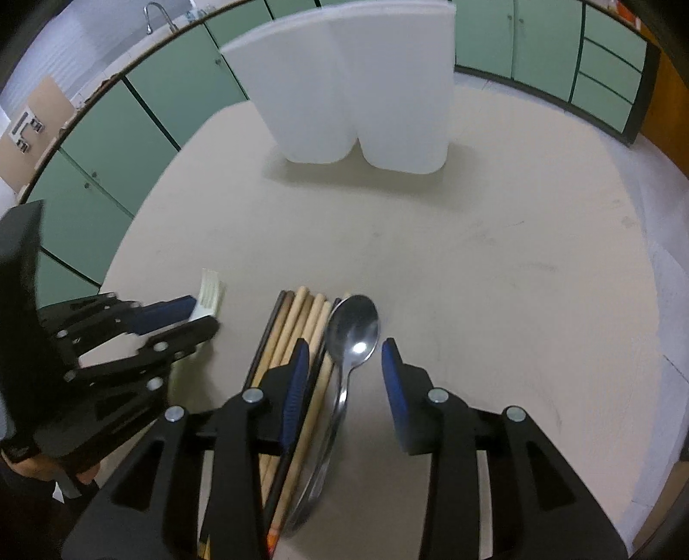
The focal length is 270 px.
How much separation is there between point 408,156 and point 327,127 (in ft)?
0.203

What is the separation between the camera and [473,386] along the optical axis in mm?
109

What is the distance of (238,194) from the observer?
0.203m

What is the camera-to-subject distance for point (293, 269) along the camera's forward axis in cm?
15.8

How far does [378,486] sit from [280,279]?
128 mm

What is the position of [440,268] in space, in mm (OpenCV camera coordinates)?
(51, -8, 137)

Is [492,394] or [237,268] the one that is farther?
[237,268]

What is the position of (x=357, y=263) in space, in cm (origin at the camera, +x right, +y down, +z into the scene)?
(0.6, -1.0, 15.0)

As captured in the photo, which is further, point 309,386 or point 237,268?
point 237,268

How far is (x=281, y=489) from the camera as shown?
98 millimetres

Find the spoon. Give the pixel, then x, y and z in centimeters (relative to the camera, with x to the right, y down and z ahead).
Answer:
[351, 331], at (0.3, 2.4, 12.6)

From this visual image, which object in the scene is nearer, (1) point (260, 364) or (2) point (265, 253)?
(1) point (260, 364)

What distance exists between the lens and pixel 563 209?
132mm

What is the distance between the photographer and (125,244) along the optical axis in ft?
0.769

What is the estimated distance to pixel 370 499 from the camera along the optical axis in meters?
0.096

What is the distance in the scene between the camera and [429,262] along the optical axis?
0.140 meters

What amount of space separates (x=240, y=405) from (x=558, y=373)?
14.5 cm

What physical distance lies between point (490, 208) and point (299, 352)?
14.0 cm
